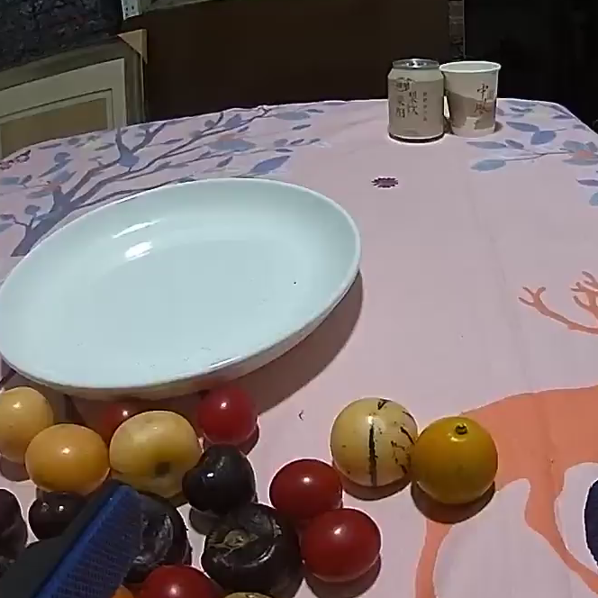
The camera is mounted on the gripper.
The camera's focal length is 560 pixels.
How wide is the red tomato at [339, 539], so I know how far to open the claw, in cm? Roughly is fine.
3cm.
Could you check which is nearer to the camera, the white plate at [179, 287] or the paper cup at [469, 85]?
The white plate.
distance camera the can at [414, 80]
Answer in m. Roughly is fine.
0.57m.
